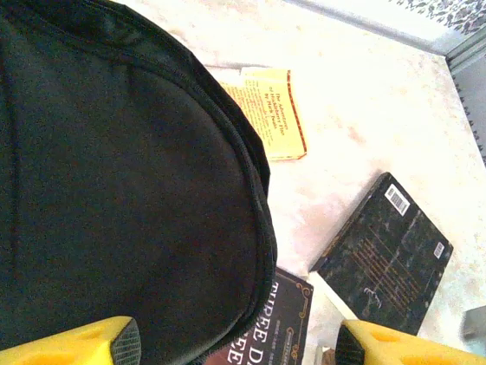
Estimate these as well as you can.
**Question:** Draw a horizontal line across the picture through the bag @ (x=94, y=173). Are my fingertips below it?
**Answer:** yes

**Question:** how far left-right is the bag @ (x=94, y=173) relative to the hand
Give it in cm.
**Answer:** 10 centimetres to the left

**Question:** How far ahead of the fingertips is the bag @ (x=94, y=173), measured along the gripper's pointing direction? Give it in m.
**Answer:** 0.15 metres

